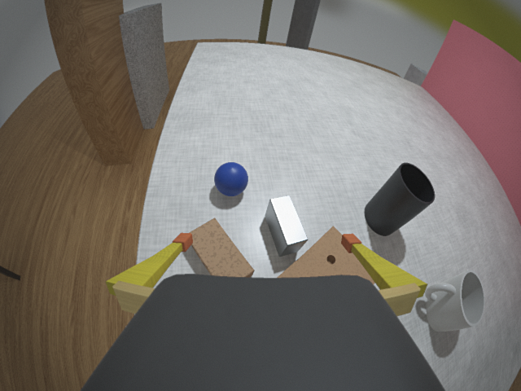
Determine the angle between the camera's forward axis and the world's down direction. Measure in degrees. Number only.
35

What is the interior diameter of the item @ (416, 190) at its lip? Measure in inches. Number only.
2.1

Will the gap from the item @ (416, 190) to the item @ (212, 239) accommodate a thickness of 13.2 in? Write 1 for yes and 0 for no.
0

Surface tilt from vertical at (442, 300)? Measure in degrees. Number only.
2

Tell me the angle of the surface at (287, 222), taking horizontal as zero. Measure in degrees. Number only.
0

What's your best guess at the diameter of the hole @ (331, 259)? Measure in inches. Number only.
0.4

